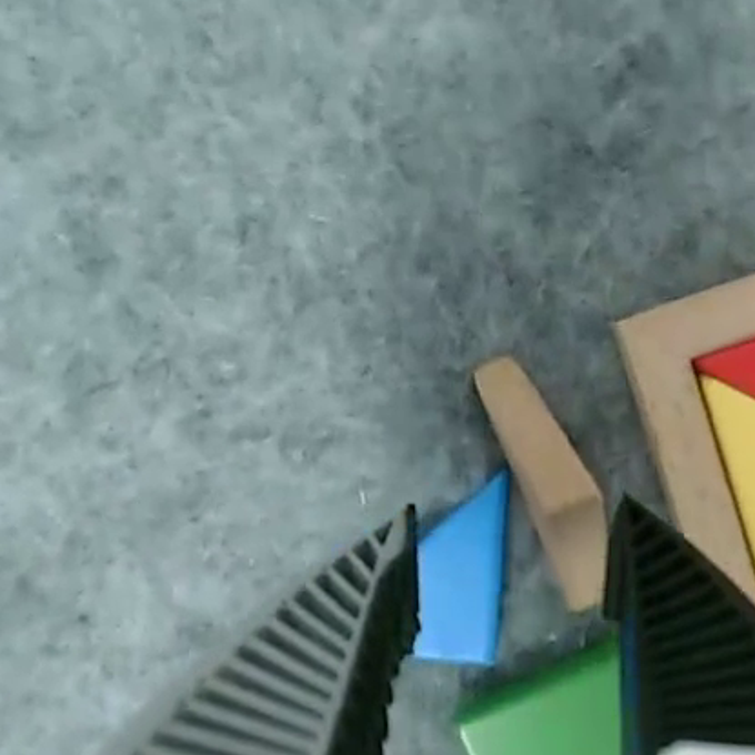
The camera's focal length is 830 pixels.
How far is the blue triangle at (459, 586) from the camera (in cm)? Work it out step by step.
Real span ≈ 2.7 cm
Opposite edges: (454, 663), (465, 501)
Span in the image = √((465 − 454)² + (663 − 501)²) = 162 px
Distance from the camera = focal length × real span / span in the image = 830 × 2.7 / 162 = 13.8 cm
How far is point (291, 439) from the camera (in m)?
0.140
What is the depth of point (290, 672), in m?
0.090
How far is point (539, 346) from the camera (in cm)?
13.7
